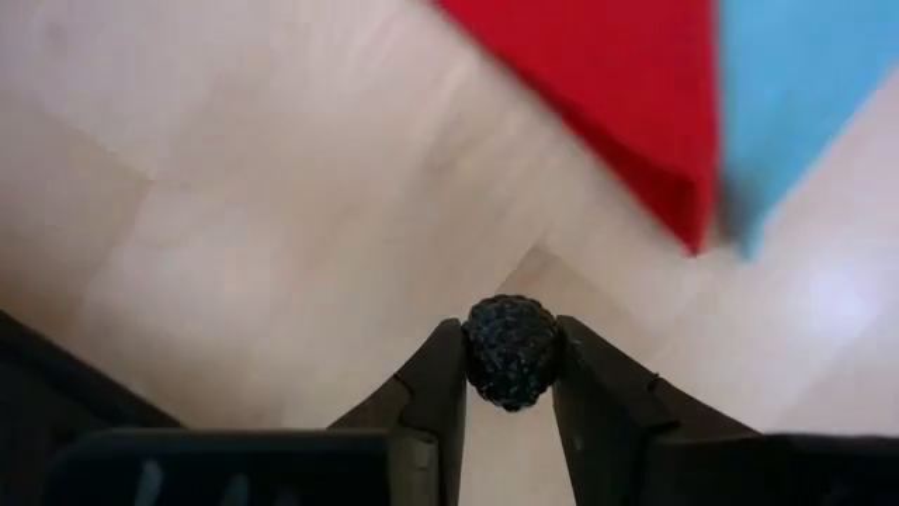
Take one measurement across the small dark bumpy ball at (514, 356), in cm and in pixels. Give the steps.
Actual size ≈ 2.5 cm
Edges: (510, 296), (518, 409)
Size in pixels = sqrt((518 - 510)^2 + (409 - 296)^2) = 113 px
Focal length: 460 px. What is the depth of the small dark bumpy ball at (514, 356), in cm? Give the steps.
Distance = focal length * actual size / size in pixels = 460 * 2.5 / 113 = 10.2 cm
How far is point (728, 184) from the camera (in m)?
0.118
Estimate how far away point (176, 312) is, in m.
0.129
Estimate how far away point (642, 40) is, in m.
0.109
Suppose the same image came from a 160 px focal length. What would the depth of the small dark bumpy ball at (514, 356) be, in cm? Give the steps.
Distance = focal length * actual size / size in pixels = 160 * 2.5 / 113 = 3.5 cm
